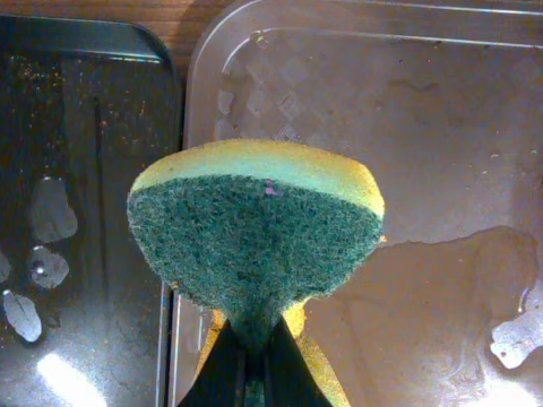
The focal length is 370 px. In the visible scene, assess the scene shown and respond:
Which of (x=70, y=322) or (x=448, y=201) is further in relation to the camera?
(x=70, y=322)

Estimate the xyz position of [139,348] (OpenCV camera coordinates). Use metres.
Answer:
(-0.082, 0.091, 0.225)

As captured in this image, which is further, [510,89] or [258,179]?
[510,89]

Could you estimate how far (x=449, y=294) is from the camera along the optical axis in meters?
0.210

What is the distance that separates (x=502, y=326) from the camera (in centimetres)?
21.1

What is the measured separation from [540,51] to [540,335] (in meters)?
0.154

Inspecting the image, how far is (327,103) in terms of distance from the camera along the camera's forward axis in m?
0.197

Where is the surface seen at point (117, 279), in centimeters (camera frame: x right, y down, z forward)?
(-9.4, 4.6, 21.9)

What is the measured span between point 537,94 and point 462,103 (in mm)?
38

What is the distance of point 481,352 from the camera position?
21.4cm

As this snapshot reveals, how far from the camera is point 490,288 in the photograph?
0.208m

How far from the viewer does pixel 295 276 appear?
81 millimetres

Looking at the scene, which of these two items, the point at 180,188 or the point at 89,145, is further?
the point at 89,145

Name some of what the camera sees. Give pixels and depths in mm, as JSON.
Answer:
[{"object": "smaller glossy black tray", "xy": [20, 204], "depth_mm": 215}]

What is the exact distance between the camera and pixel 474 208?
0.202 m

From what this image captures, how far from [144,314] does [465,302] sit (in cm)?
18.8

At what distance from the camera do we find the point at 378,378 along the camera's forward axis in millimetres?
220

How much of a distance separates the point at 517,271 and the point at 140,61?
9.37 inches
